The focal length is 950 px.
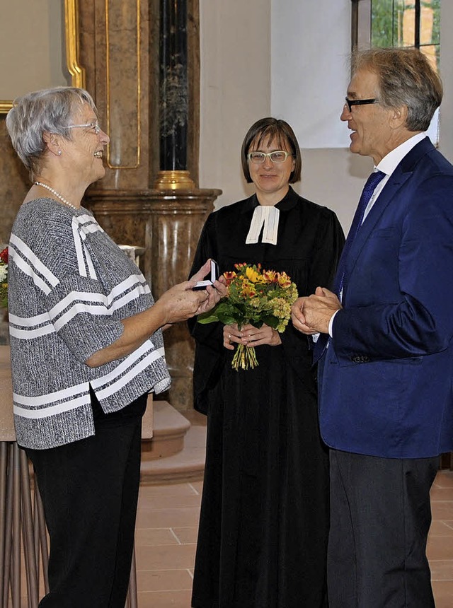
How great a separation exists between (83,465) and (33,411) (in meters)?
0.22

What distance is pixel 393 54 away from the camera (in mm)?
2771

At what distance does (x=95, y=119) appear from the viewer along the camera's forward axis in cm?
290

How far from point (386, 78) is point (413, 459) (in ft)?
3.60

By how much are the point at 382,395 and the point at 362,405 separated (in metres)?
0.07

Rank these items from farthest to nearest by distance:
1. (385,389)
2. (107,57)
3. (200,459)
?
1. (107,57)
2. (200,459)
3. (385,389)

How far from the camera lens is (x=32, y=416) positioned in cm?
271

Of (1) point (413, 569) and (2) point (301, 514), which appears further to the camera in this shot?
(2) point (301, 514)

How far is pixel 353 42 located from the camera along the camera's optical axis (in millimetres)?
8227

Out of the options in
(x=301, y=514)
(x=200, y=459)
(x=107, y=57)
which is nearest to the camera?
(x=301, y=514)

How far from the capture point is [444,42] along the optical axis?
22.2 feet

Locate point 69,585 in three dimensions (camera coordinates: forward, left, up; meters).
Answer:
(2.75, 0.45, -0.82)

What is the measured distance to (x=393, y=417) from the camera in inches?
103

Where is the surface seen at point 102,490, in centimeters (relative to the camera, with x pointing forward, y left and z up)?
(277, 36, -55)

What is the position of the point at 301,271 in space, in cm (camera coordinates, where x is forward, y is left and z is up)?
(379, -30, 13)

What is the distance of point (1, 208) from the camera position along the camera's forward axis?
26.0 feet

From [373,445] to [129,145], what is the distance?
18.2 feet

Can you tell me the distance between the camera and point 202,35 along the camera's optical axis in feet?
26.0

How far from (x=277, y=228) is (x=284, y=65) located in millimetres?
4727

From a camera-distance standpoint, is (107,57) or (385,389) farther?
(107,57)

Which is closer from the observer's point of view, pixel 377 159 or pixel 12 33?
pixel 377 159

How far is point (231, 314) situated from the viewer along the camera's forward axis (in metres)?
3.44

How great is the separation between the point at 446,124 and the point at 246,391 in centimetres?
385
